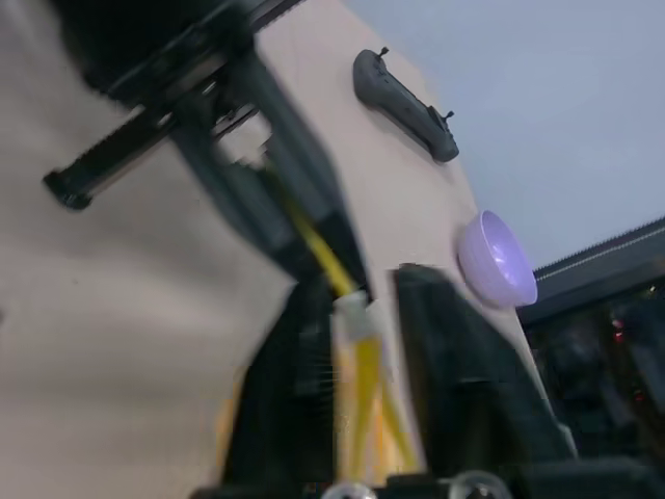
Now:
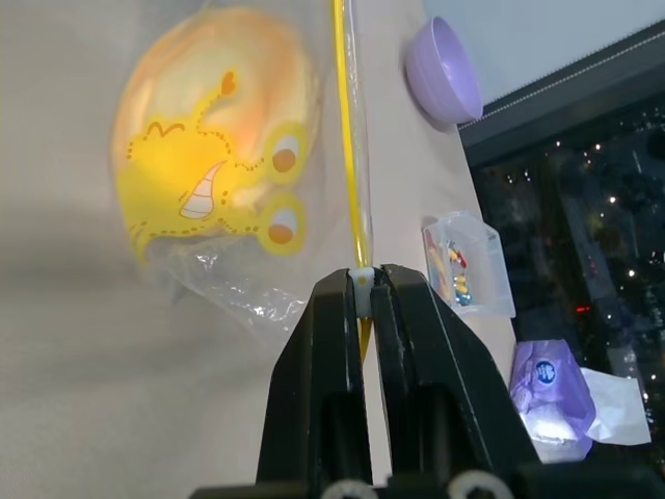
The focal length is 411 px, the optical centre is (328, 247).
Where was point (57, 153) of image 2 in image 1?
[153, 443]
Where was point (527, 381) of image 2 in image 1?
out of view
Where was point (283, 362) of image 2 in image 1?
on the gripper
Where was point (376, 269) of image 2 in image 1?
on the gripper
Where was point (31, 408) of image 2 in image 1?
out of view
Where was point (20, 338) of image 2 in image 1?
out of view
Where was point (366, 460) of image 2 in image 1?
on the gripper
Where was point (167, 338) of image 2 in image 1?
out of view
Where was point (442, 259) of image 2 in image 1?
hidden
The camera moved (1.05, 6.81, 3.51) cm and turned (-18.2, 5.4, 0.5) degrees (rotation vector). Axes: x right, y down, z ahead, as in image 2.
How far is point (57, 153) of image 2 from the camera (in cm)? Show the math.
Same point in image 1: (153, 443)
Lens distortion: small
With the camera's turn undone = (153, 443) rotated by (18.2, -5.4, -0.5) degrees = (125, 306)
Parallax in y = 306 - 153 = 153 px
Pixels from centre = 306 - 247 = 59 px
Depth = (focal length · move down - pixels from centre · move ahead) / parallax = (411 · 6.81 - 59 · 3.51) / 153 = (2798.91 - 207.09) / 153 = 2591.82 / 153 = 16.9 cm
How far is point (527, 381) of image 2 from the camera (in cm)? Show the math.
Same point in image 1: out of view, so can't triangulate
Depth by eye ≈ 48.9 cm
